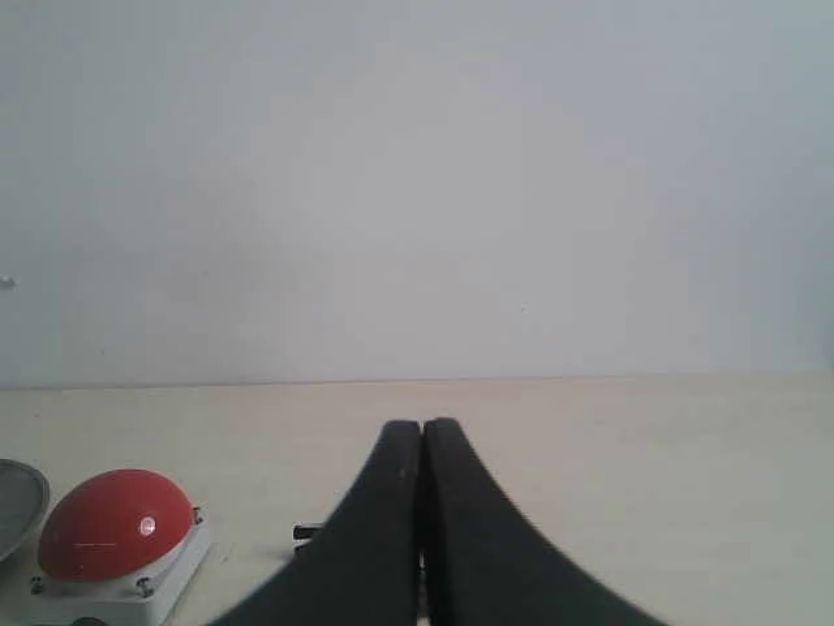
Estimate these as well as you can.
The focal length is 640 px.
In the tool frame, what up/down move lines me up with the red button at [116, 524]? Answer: Move 19.8 centimeters down.
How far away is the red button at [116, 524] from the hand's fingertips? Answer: 34.5 centimeters, roughly.
